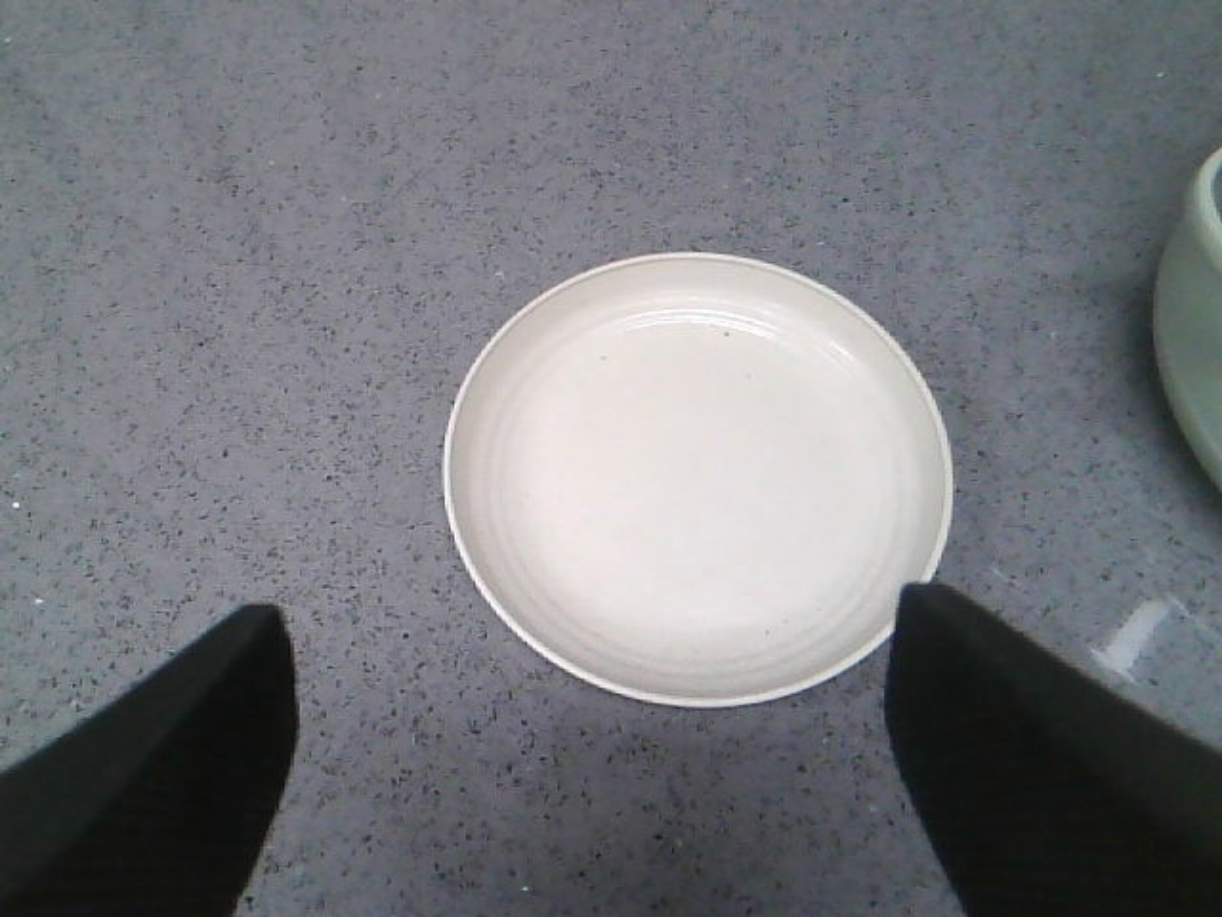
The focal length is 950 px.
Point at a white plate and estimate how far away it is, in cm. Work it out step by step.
Position in the image: (697, 457)
Edge pixels: (445, 480), (949, 480)
Size in pixels = 949 - 445 = 504 px
True size ≈ 19.3 cm
Depth = focal length * true size / size in pixels = 950 * 19.3 / 504 = 36.4 cm
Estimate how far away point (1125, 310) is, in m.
0.428
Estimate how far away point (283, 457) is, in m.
0.411
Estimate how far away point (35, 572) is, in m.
0.390
